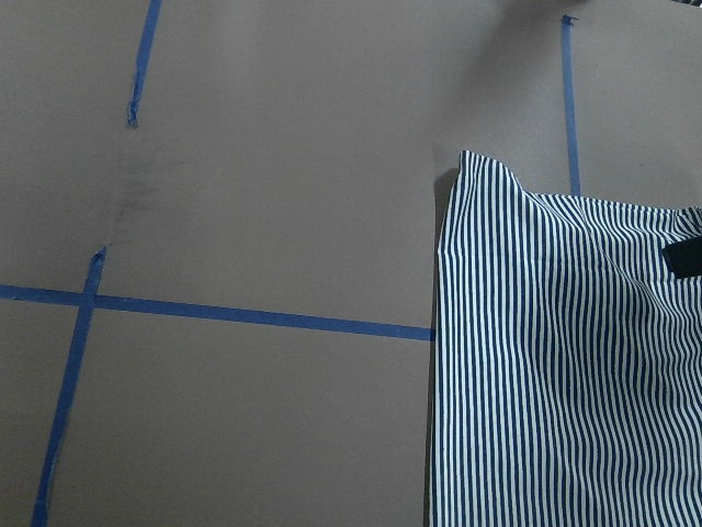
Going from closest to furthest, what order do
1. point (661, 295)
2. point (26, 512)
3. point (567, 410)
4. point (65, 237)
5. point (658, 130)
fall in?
point (26, 512), point (65, 237), point (567, 410), point (661, 295), point (658, 130)

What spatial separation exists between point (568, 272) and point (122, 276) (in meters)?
0.362

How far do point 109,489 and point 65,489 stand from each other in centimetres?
2.8

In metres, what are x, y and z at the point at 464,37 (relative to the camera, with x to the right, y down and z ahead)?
(0.111, -0.225, 0.501)

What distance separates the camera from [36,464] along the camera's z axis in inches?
13.41

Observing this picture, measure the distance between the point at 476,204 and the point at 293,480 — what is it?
0.875 feet

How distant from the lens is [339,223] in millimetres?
425

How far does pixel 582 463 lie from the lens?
39.8cm

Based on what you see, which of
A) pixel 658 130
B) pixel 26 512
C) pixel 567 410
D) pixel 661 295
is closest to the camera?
pixel 26 512

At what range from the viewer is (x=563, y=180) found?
473 mm

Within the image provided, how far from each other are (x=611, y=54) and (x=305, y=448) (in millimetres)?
490

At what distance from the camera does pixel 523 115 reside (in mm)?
486

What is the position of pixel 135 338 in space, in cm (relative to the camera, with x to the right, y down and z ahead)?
(-15.8, 5.3, 37.3)

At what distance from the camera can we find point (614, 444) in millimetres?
404

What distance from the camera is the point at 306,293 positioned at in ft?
1.323

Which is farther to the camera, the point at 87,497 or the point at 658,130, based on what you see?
the point at 658,130

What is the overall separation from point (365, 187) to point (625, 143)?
0.877 feet

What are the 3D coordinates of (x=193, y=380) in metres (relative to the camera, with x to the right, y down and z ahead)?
(-0.115, 0.083, 0.372)

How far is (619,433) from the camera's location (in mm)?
409

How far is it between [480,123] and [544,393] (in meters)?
0.247

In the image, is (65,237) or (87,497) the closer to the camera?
(87,497)

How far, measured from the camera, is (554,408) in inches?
16.06

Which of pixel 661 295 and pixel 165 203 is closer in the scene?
pixel 165 203
